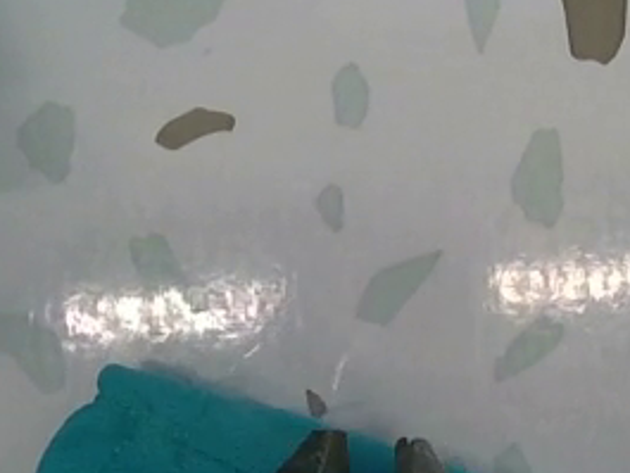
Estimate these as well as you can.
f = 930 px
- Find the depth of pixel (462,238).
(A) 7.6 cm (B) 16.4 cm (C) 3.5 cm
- B
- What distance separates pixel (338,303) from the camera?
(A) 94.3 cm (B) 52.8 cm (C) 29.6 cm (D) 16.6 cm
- D
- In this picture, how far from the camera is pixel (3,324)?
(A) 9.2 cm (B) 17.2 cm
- B
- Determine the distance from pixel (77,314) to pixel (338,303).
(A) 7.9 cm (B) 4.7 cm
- B
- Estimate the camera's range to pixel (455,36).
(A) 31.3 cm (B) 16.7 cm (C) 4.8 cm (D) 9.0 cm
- B
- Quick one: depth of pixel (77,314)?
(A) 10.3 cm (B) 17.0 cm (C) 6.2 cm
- B
